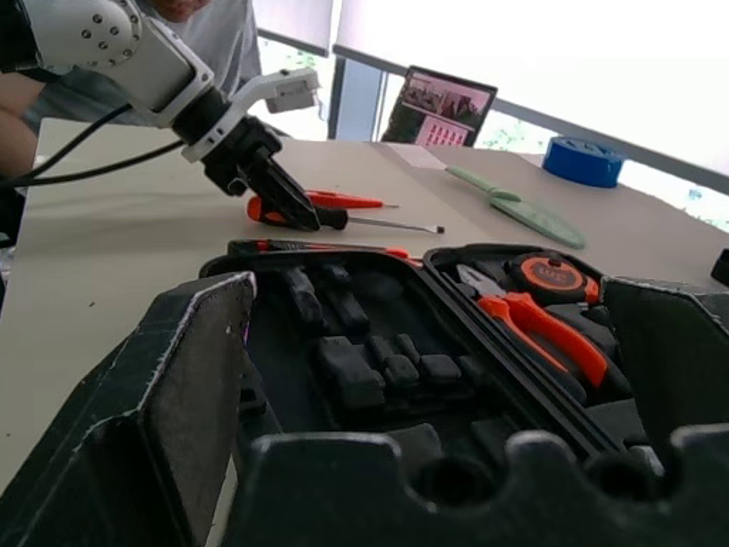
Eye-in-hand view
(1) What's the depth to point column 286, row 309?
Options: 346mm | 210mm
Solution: 346mm
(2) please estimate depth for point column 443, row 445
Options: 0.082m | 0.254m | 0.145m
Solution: 0.254m
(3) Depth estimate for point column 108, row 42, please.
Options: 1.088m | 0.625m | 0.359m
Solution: 0.359m
